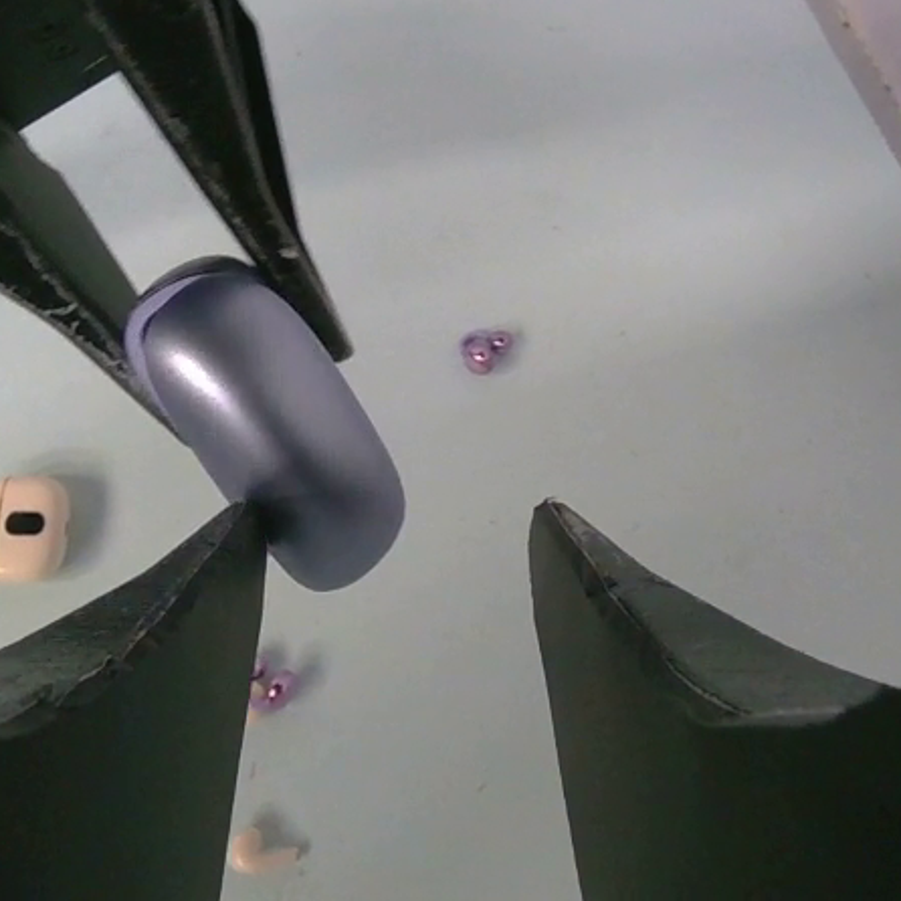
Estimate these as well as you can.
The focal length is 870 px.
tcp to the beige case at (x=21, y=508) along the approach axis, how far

6.1 in

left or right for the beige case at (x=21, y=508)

Left

